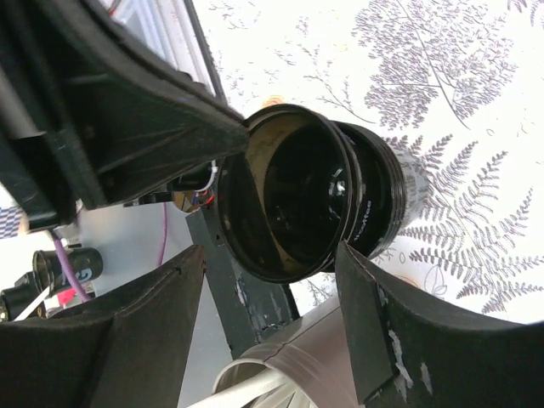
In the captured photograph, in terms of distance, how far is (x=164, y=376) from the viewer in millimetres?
96

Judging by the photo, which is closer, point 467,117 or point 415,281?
point 467,117

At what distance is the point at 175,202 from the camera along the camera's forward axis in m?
0.47

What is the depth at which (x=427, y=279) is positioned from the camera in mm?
272

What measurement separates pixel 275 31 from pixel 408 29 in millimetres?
134

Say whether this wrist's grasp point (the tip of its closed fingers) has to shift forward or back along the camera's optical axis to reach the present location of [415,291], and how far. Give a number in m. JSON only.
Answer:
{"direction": "back", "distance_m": 0.058}

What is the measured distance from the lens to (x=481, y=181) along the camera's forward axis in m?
0.24

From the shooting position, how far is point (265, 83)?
1.150 ft

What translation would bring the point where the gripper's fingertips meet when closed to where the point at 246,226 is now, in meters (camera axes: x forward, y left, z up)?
(0.057, 0.014, 0.008)

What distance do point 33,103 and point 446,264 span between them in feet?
0.90

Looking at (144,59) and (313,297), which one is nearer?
(144,59)

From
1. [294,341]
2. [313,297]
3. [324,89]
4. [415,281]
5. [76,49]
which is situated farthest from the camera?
[313,297]

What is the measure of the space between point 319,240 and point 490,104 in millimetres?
155

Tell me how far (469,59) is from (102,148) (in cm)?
24.6

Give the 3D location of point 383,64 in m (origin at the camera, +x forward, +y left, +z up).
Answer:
(0.273, -0.092, 0.118)

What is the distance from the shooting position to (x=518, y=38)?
0.713ft

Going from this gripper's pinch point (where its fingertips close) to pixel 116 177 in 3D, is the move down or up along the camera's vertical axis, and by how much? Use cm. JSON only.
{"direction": "up", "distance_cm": 3.3}

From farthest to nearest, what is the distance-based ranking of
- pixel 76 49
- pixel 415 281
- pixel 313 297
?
1. pixel 313 297
2. pixel 415 281
3. pixel 76 49

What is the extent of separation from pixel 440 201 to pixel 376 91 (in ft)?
0.34

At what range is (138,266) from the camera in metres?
0.56

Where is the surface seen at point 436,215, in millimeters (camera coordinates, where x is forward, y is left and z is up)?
(262, -129, -6)

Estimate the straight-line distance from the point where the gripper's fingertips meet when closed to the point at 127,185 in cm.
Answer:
7.4

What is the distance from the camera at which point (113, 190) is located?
0.15 meters

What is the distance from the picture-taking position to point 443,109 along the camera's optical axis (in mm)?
249

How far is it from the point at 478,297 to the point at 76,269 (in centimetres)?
63.0

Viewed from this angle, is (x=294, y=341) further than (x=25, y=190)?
Yes

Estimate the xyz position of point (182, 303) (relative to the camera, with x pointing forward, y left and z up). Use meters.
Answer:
(0.114, 0.031, -0.033)
